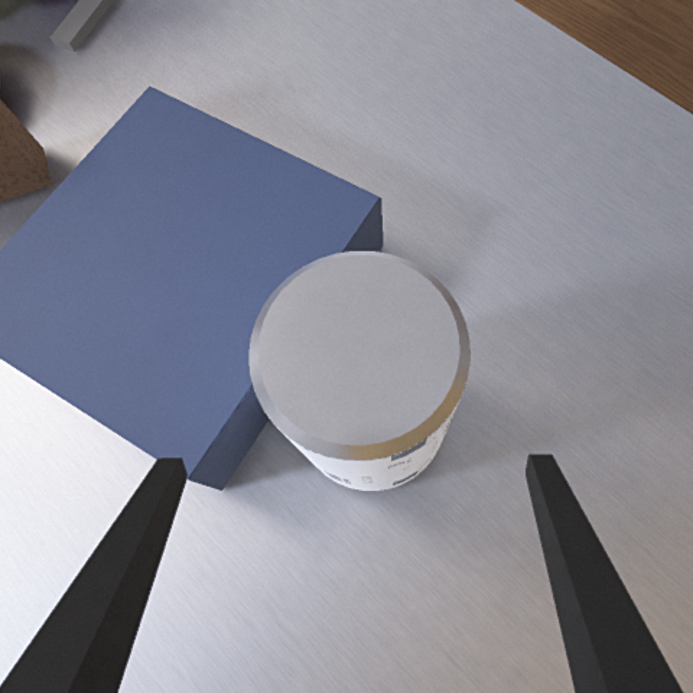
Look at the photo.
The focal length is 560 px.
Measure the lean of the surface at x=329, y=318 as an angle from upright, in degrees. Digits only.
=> 90
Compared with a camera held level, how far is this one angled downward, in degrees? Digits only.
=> 70
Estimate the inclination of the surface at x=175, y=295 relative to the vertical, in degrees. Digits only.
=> 90
